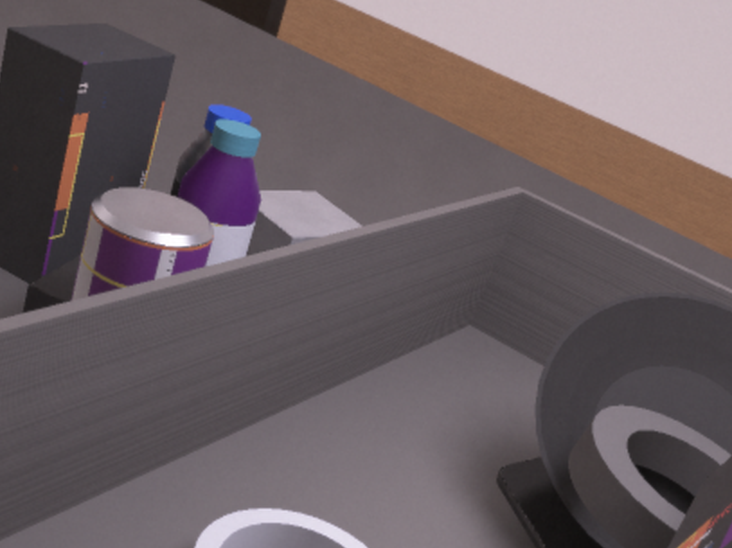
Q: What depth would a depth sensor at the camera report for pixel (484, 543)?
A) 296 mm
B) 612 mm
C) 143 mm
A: B
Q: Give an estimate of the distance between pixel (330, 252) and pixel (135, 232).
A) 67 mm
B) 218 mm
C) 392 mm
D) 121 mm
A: D
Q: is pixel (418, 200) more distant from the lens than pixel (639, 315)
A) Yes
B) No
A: A
